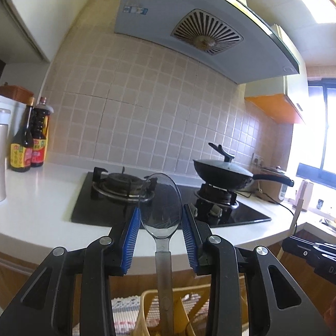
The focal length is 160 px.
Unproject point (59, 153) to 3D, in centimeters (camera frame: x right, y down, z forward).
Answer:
(-53.0, -7.6, 64.5)

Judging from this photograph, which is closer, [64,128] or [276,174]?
[64,128]

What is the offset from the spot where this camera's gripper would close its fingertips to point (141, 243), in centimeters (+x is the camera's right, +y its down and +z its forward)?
(-4.2, 10.3, 14.2)

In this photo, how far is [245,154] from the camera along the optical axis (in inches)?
43.64

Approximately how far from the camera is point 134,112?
75.5cm

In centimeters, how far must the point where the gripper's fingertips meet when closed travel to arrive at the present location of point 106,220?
23.6

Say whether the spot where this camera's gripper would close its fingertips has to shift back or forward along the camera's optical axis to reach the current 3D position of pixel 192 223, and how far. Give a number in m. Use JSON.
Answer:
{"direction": "back", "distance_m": 0.034}

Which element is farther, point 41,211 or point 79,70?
point 79,70

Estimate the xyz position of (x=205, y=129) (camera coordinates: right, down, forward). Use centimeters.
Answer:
(22.8, -23.2, 93.1)

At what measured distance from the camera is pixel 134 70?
0.70m

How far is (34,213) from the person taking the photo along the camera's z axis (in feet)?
0.76

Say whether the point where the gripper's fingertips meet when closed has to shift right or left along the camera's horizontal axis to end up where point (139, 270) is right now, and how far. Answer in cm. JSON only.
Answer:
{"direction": "left", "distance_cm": 4.3}

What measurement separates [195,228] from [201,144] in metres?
0.89

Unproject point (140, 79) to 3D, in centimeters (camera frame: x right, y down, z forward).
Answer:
(-13.8, -46.3, 72.5)

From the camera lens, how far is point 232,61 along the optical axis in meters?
0.73

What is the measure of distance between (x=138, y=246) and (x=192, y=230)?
209mm

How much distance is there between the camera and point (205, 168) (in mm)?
632

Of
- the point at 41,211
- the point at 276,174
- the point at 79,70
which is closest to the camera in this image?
the point at 41,211

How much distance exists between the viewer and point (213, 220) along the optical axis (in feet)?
1.48

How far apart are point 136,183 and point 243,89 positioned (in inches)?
40.70

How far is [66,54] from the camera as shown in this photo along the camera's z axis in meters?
0.54

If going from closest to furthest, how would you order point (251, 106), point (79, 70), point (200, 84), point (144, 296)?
point (144, 296)
point (79, 70)
point (200, 84)
point (251, 106)

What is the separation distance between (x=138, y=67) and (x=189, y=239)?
0.86 meters

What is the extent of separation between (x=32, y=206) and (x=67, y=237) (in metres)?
0.14

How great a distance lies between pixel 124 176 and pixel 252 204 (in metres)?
0.69

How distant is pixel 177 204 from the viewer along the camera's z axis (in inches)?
4.73

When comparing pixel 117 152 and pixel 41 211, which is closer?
pixel 41 211
